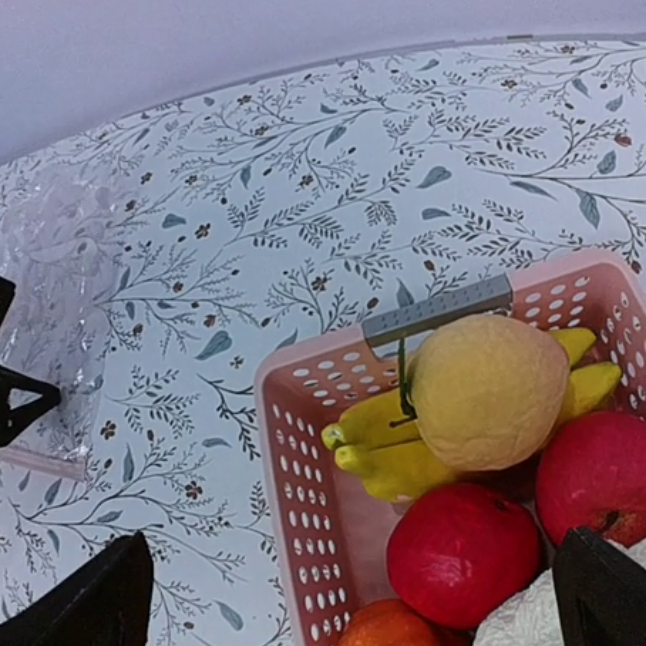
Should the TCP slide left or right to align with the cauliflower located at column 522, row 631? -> Right
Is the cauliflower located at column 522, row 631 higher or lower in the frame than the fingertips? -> Lower
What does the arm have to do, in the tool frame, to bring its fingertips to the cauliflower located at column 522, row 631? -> Right: 6.8 cm, then down: 9.0 cm, then forward: 2.4 cm
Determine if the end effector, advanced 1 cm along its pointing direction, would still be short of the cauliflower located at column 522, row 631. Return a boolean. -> True
